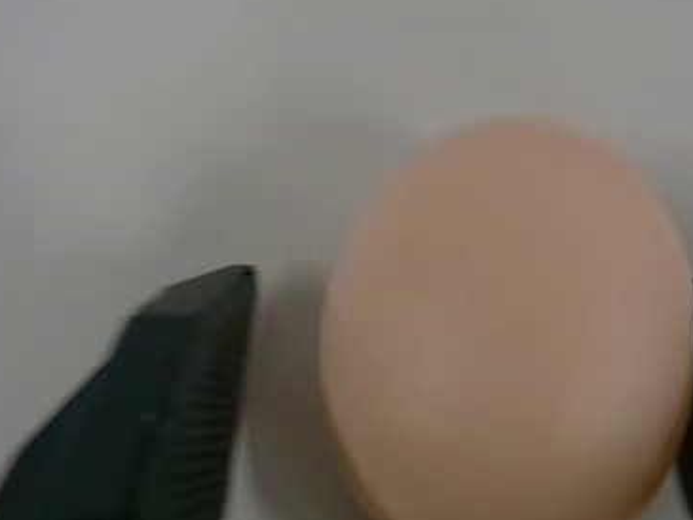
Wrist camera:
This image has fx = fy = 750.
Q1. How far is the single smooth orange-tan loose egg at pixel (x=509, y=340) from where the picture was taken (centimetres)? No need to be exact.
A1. 8 cm.

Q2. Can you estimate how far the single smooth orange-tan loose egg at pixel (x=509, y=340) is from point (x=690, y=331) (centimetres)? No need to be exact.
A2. 2 cm.

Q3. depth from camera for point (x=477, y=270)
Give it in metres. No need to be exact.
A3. 0.08 m.

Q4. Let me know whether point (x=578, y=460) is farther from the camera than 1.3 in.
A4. Yes.

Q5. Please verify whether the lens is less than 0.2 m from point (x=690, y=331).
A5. Yes.

